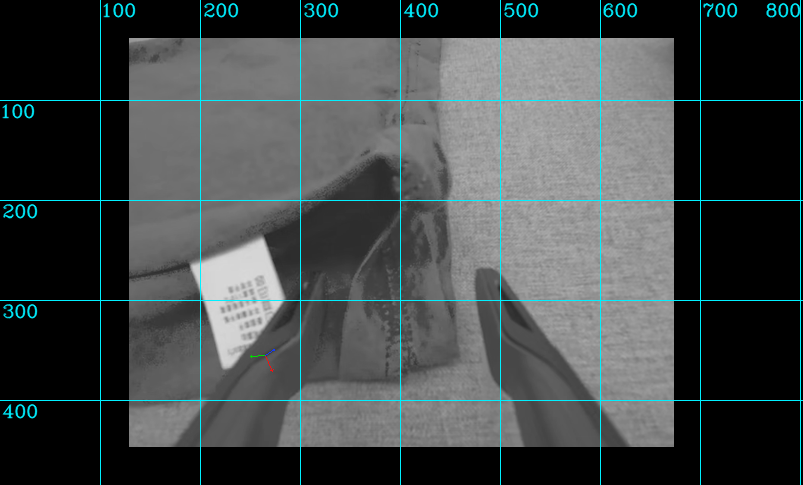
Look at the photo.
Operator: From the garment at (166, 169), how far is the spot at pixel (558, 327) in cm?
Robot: 17.4 cm
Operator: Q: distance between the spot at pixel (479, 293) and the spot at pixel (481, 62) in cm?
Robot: 16.0 cm
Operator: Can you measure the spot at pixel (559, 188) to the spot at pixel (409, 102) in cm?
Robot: 7.8 cm
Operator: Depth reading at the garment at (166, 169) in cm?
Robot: 16.6 cm
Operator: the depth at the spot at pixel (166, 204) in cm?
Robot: 15.3 cm
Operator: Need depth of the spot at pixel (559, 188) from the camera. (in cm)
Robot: 14.7 cm
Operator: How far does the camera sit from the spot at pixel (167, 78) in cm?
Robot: 21.9 cm
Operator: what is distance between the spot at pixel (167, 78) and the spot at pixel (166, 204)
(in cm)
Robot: 11.4 cm
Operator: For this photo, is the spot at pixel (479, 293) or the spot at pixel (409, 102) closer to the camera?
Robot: the spot at pixel (479, 293)
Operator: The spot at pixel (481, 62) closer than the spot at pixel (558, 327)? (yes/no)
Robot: no
